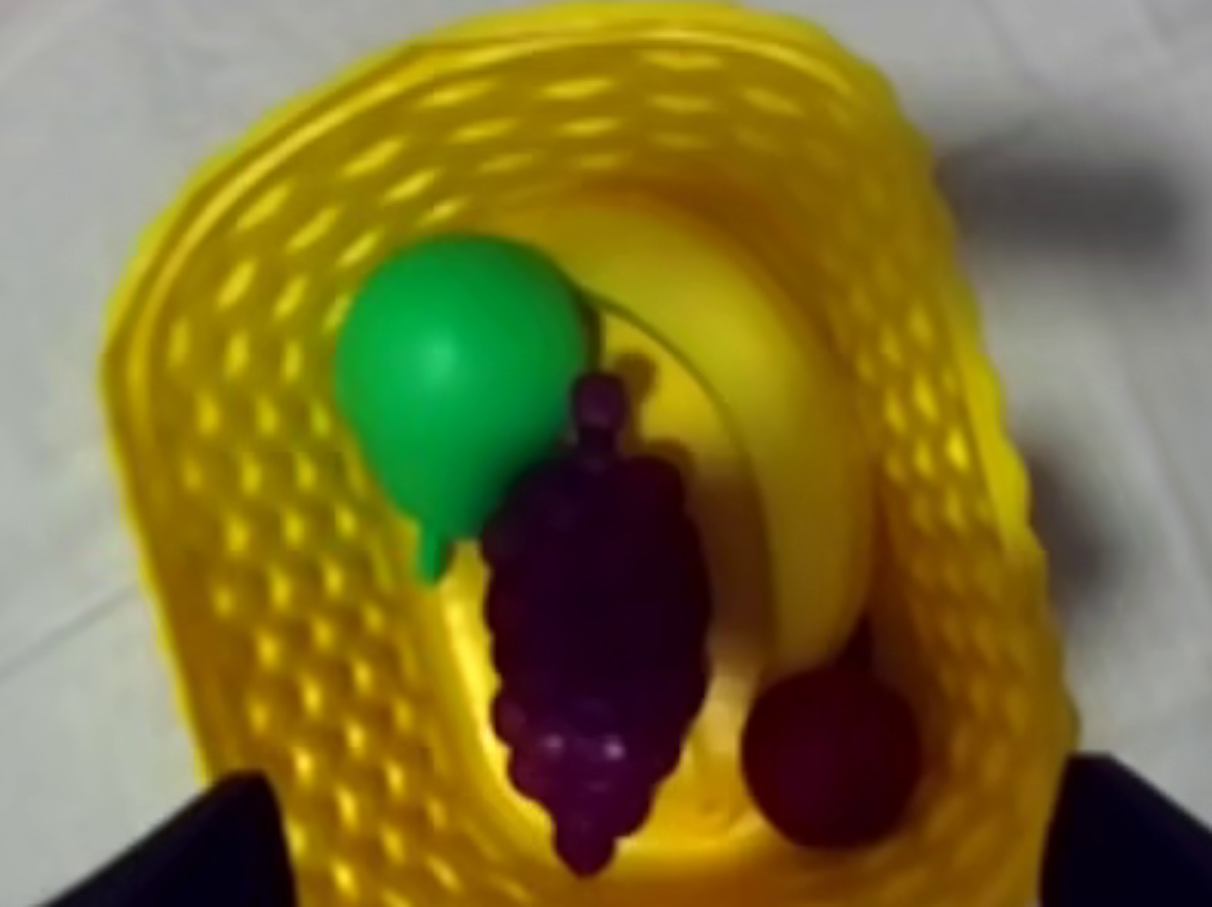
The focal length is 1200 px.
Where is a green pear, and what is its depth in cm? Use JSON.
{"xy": [453, 355], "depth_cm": 26.8}
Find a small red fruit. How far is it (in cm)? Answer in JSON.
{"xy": [835, 754], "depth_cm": 28.3}
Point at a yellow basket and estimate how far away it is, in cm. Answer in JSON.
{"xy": [232, 422], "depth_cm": 25.8}
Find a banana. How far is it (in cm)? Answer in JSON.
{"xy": [785, 422], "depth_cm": 28.4}
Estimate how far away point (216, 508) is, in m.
0.253
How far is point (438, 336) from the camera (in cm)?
26.8
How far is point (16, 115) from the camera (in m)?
0.341
